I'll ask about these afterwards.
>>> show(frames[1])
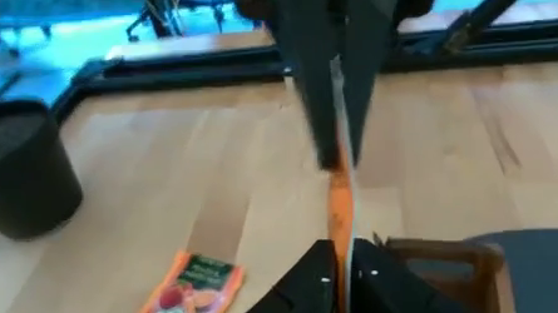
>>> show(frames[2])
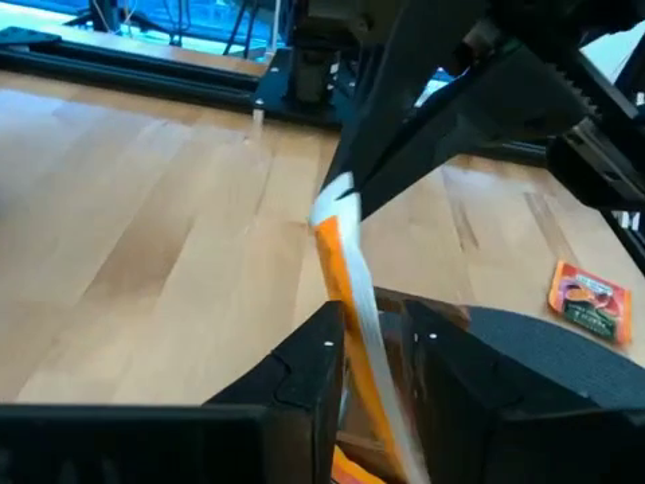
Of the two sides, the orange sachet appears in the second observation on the right.
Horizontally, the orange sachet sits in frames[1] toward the left.
